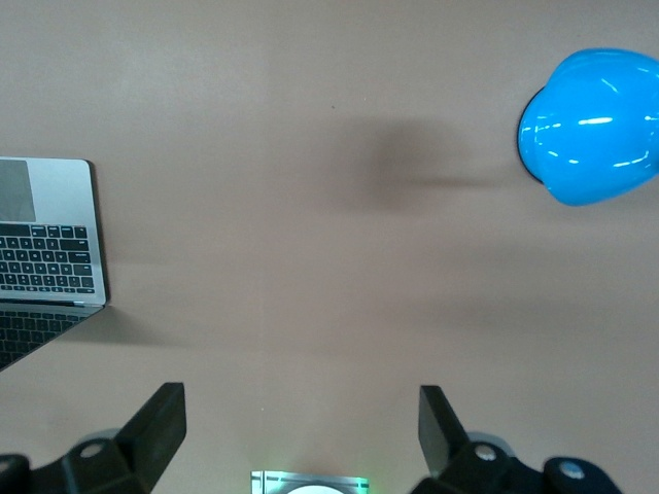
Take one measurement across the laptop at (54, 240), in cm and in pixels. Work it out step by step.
True span ≈ 23.7 cm
Endpoints: (54, 159), (54, 338)
Span in pixels = 338 − 159 = 179 px
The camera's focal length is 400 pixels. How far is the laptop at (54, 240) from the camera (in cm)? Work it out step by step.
Distance = focal length × true span ÷ span in pixels = 400 × 23.7 ÷ 179 = 53.0 cm
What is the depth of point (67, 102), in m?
0.52
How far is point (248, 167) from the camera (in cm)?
53.3
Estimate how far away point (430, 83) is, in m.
0.50
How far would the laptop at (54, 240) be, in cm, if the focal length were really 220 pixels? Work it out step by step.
Distance = focal length × true span ÷ span in pixels = 220 × 23.7 ÷ 179 = 29.1 cm
